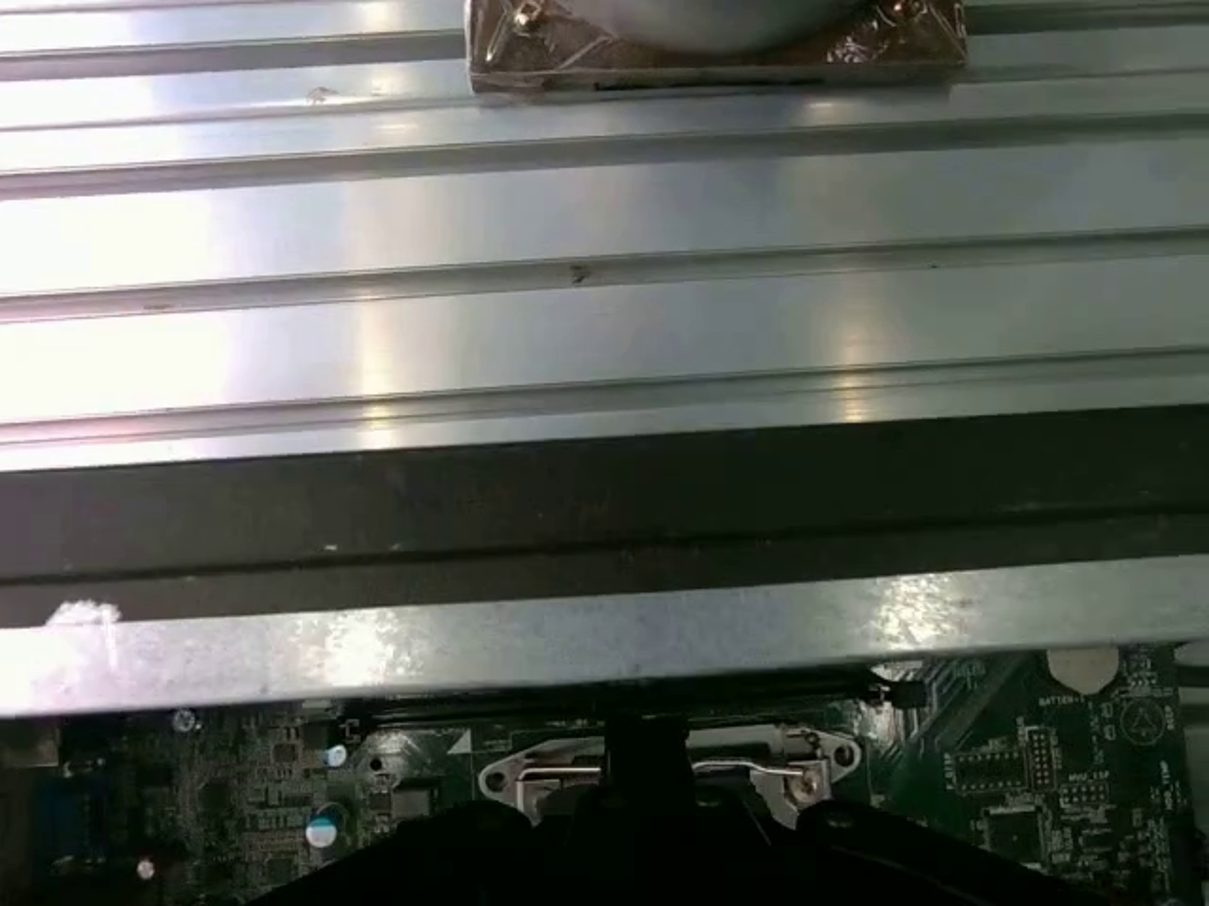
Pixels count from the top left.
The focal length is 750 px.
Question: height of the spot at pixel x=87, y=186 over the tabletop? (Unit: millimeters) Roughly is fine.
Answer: Its height is 0 mm.

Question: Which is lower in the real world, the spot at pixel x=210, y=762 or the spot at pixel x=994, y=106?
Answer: It's the spot at pixel x=994, y=106.

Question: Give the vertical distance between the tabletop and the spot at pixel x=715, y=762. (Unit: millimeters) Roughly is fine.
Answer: Its height is 31 mm.

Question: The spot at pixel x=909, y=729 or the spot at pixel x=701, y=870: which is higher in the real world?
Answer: It's the spot at pixel x=701, y=870.

